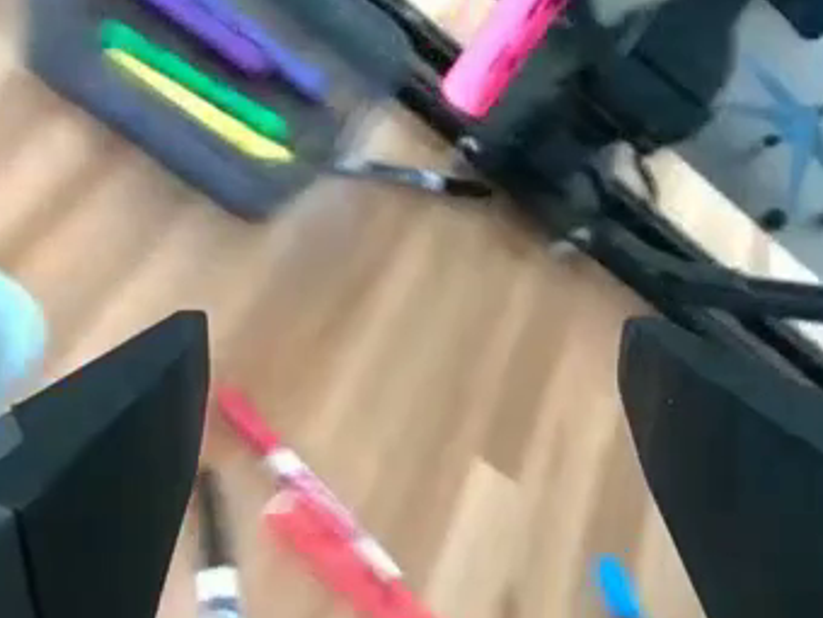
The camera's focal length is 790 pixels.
1. If the photo were rotated a quarter turn clockwise, would the black-and-white Expo marker pen seen at (226,585) end up nearer the top or bottom?
[A] top [B] bottom
A
2. From the wrist camera's view, on which side of the gripper, right or left, could another object sit without sharing the black-and-white Expo marker pen seen at (226,585)'s side?
[A] left [B] right
B
